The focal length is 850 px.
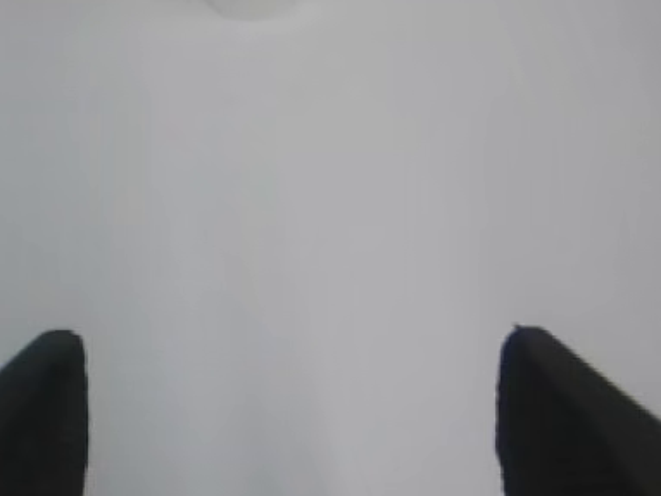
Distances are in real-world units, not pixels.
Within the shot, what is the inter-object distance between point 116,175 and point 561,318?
0.214 meters

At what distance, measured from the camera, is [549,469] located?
0.104 metres

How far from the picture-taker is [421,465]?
0.348 meters

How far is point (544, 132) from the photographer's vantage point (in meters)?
0.418

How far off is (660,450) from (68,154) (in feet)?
1.197

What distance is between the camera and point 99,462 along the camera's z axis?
34.6 cm

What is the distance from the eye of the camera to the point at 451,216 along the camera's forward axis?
39.7cm

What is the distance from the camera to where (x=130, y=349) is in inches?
14.44

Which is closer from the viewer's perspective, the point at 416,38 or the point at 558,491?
the point at 558,491

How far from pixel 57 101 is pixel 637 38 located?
0.301 metres

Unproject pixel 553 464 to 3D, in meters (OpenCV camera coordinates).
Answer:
(0.026, 0.025, 0.104)

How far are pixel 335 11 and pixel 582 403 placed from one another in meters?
0.383

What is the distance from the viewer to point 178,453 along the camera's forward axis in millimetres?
348

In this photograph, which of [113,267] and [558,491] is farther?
[113,267]

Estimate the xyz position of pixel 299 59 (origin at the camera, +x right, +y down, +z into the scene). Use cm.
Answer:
(-1.6, -9.9, 43.8)

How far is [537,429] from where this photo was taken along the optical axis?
108 millimetres

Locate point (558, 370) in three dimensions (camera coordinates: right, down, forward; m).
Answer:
(0.027, 0.014, 0.106)

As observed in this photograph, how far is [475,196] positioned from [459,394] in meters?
0.095

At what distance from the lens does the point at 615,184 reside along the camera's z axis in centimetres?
40.5

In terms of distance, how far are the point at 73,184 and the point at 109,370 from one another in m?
0.097
